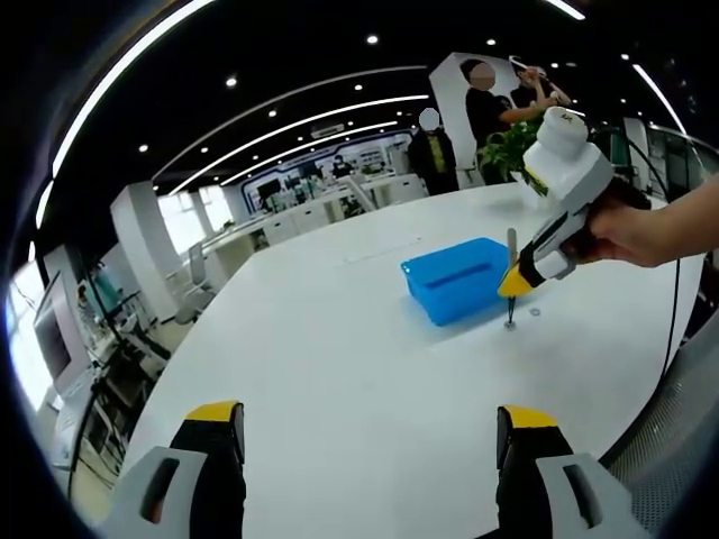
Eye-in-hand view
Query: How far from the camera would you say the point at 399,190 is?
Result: Roughly 2.553 m
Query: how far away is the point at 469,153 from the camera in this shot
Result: Roughly 2.812 m
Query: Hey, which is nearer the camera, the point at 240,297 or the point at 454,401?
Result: The point at 454,401
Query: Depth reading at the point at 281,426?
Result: Roughly 0.226 m
